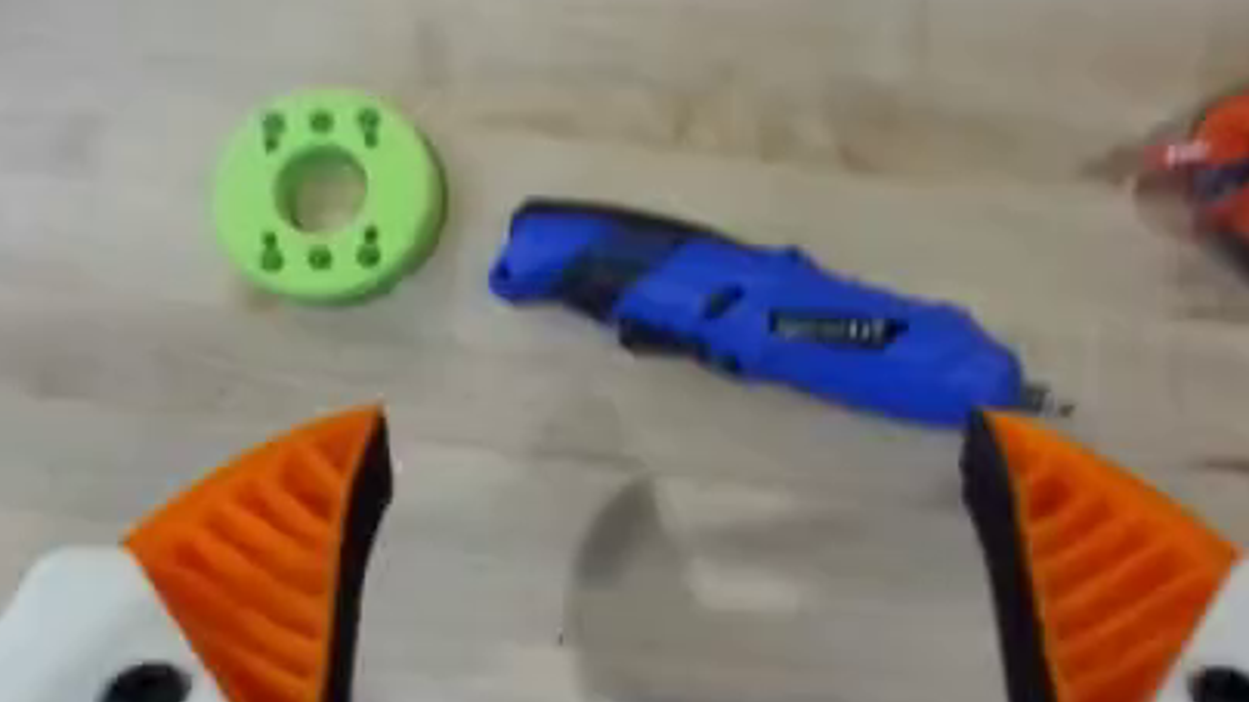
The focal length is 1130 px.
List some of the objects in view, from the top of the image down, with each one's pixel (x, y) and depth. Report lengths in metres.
- green object: [400, 218]; 0.444 m
- blue object: [663, 282]; 0.422 m

